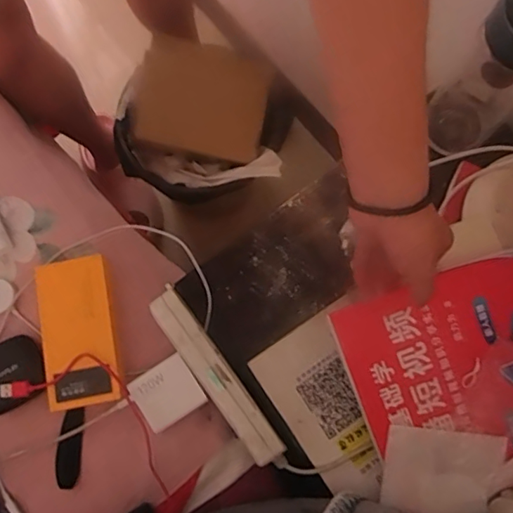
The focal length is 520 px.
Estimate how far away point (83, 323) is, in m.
0.504
